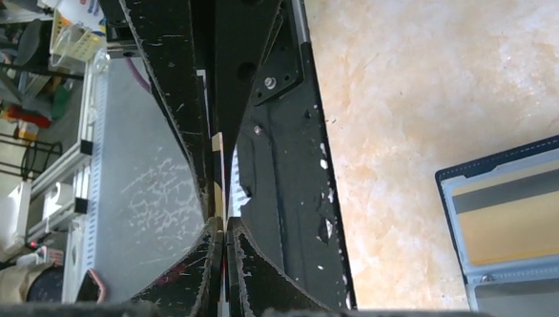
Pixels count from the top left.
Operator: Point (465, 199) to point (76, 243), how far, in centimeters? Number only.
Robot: 66.0
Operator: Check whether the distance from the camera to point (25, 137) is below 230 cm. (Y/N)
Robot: N.
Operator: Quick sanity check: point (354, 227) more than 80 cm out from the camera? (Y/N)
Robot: N.
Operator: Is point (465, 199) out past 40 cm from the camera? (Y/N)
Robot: N.
